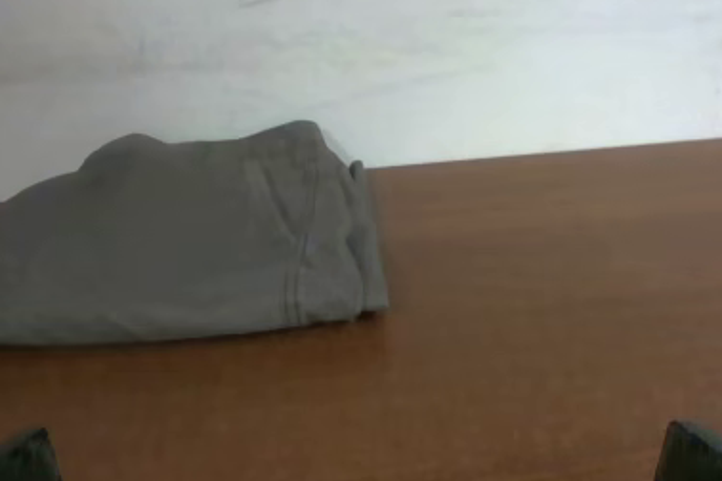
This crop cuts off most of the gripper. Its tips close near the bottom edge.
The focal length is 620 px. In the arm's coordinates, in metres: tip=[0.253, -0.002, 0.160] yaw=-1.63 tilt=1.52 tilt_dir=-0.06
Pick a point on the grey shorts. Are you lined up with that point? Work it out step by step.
Grey shorts: at (149, 239)
Going straight down, the gripper lands: below the image
Gap right in the image ≈ -0.166 m
Gap up in the image ≈ 0.338 m
Image right, in the arm's axes = (cos(yaw), sin(yaw)) = (cos(-1.63), sin(-1.63)) = (-0.059, -0.998)
Image up, in the arm's axes = (-sin(yaw), cos(yaw)) = (0.998, -0.059)
Move = gap right × image right + gap up × image up = -0.166 × (-0.059, -0.998) + 0.338 × (0.998, -0.059) = (0.347, 0.146) m
New position = tip + move = (0.253, -0.002) + (0.347, 0.146) = (0.600, 0.144) m
Length of the move = √(0.347² + 0.146²) = 0.376 m
Lined up (within 0.02 m)? 0.376 ≥ 0.02, so no
